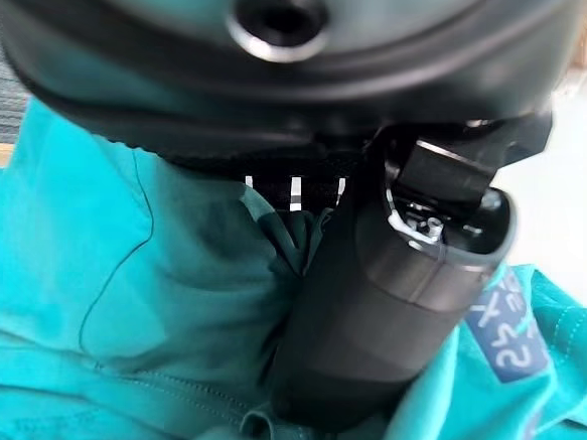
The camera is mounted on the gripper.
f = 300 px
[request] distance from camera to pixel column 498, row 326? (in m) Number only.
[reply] 0.08
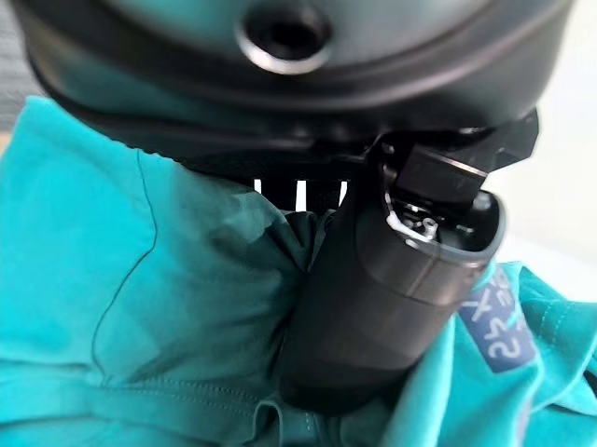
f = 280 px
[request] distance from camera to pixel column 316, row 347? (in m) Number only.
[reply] 0.08
